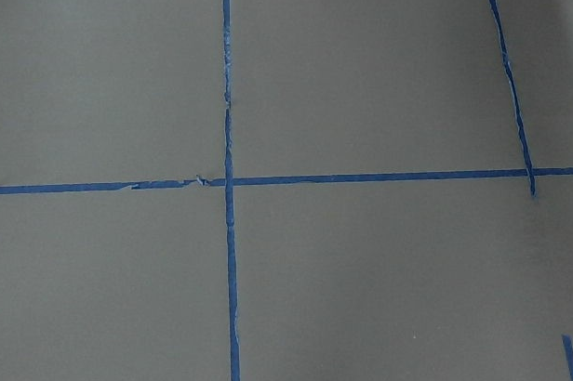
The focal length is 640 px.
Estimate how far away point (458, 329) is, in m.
0.773
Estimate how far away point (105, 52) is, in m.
0.906
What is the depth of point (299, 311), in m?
0.777
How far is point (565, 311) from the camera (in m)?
0.784
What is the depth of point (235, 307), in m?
0.773
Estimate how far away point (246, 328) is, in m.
0.761
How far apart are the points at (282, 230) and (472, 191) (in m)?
0.256
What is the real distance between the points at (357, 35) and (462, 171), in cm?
24.3
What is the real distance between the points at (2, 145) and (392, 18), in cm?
57.4
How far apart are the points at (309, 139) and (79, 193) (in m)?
0.307
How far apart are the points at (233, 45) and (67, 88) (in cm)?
23.7
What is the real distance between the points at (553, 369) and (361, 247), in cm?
26.1
